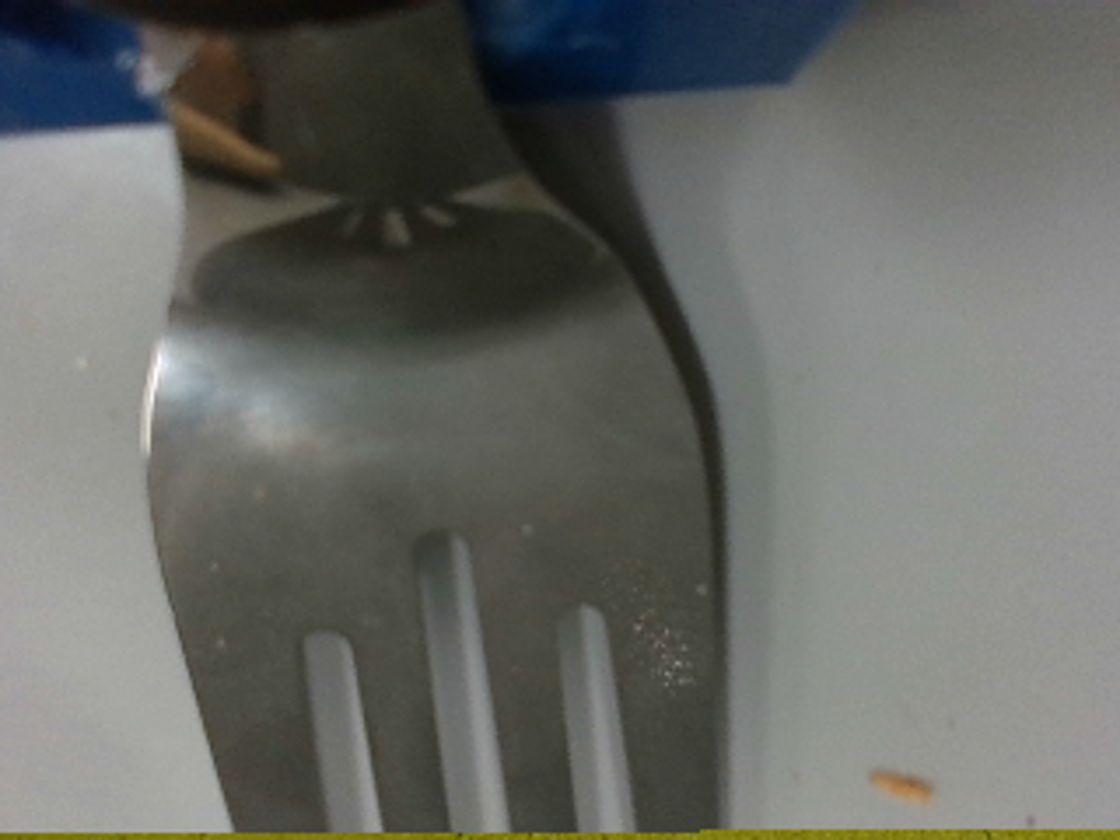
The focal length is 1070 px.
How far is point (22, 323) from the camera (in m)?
0.081
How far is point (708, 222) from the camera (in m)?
0.081
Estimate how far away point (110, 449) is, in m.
0.084
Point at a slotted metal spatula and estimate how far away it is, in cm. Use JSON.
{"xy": [411, 358], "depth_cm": 7.8}
